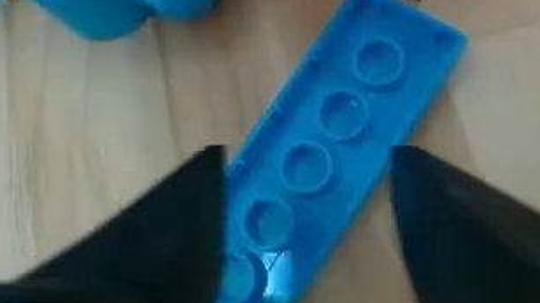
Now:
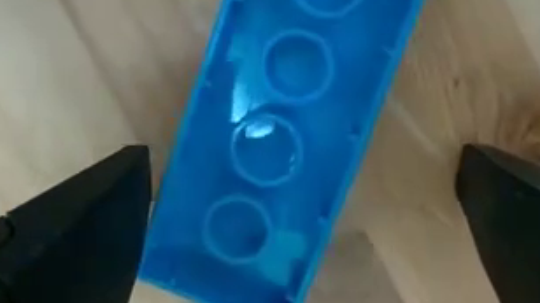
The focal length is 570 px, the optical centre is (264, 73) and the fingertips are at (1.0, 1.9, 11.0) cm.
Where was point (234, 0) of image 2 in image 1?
[278, 112]
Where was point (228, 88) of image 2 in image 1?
[255, 170]
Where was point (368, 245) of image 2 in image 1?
out of view
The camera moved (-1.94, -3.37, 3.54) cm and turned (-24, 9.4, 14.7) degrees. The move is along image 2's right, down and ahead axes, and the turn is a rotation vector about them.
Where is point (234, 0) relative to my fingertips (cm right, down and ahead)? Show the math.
Same point in image 1: (278, 112)
Lens distortion: small
Without the rotation = (278, 112) rotated by (24, -9.4, -14.7) degrees = (159, -126)
Parallax in y = -126 - 0 = -126 px
Pixels from centre = -126 - 73 = -199 px
Depth = (focal length × move down - pixels from centre × move ahead) / parallax = (570 × (-3.37) - (-199) × 3.54) / (-126) = (-1920.9 - (-704.46)) / (-126) = -1216.44 / (-126) = 9.7 cm
Right of the camera = (x - centre x) × depth / focal length = (234 - 264) × 9.7 / 570 = -0.5 cm
Down from the camera = (y - centre y) × depth / focal length = (0 - 73) × 9.7 / 570 = -1.2 cm
Offset = (right, down, depth) - fingertips = (-0.5, -1.2, 9.7) - (1.0, 1.9, 11.0) = (-1.5, -3.1, -1.3) cm
Is that point where the fingertips would close? no
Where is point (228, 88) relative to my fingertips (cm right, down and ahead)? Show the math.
Same point in image 1: (255, 170)
Lens distortion: small
Without the rotation = (255, 170) rotated by (24, -9.4, -14.7) degrees = (153, -59)
Parallax in y = -59 - 88 = -147 px
Pixels from centre = -59 - 73 = -132 px
Depth = (focal length × move down - pixels from centre × move ahead) / parallax = (570 × (-3.37) - (-132) × 3.54) / (-147) = (-1920.9 - (-467.28)) / (-147) = -1453.62 / (-147) = 9.9 cm
Right of the camera = (x - centre x) × depth / focal length = (228 - 264) × 9.9 / 570 = -0.6 cm
Down from the camera = (y - centre y) × depth / focal length = (88 - 73) × 9.9 / 570 = 0.3 cm
Offset = (right, down, depth) - fingertips = (-0.6, 0.3, 9.9) - (1.0, 1.9, 11.0) = (-1.6, -1.6, -1.1) cm
Is that point where the fingertips would close? no
